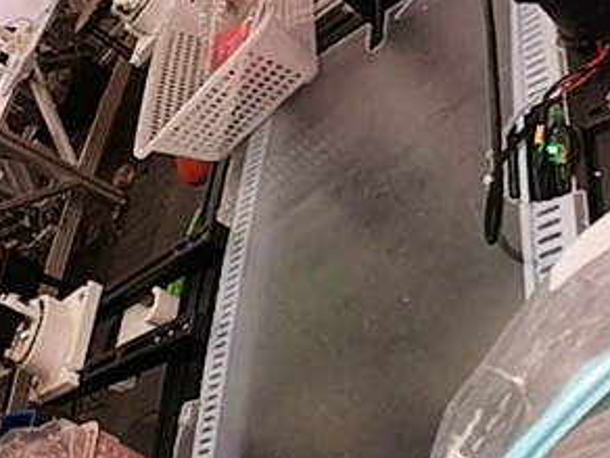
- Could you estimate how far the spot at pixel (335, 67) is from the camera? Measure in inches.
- ~30.9 inches
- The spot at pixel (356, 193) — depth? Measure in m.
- ~0.639 meters
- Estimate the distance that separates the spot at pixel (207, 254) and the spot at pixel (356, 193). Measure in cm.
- ~22.0 centimeters
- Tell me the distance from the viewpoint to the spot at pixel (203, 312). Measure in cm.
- ~73.3 centimeters
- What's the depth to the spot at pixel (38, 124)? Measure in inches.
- ~148.5 inches
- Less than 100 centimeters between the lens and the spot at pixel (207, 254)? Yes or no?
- yes
